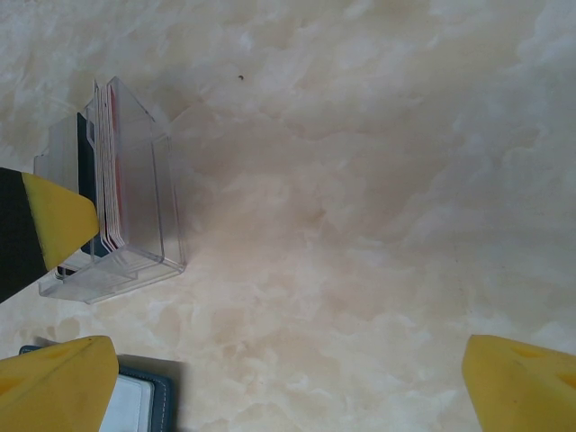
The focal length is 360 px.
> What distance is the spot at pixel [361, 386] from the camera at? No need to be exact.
Roughly 17cm.
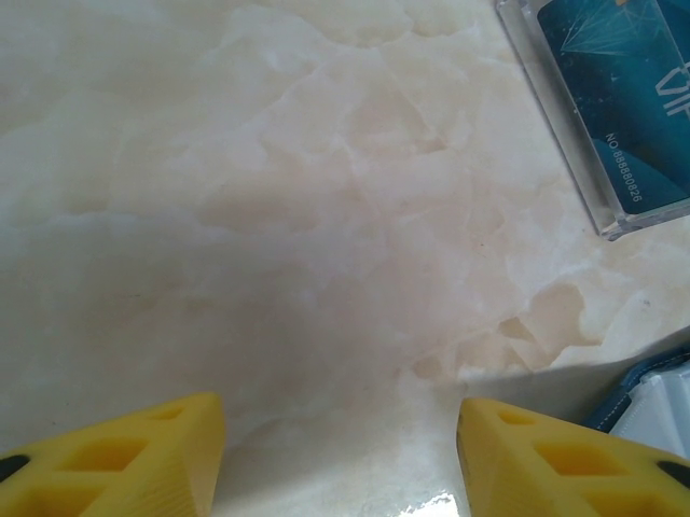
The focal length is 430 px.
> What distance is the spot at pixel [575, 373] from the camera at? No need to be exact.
Roughly 15cm.
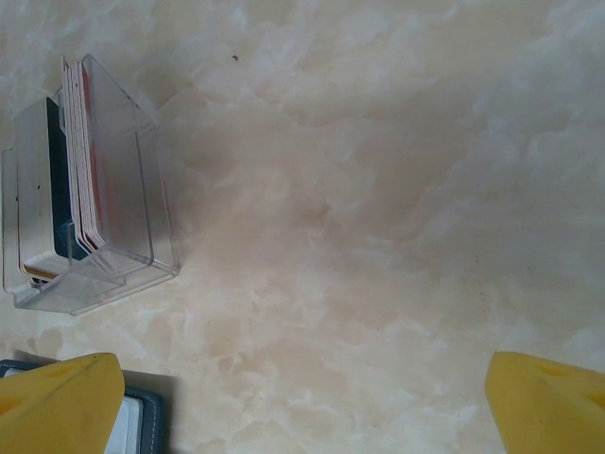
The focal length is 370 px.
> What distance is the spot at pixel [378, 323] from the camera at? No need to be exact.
Roughly 16cm.
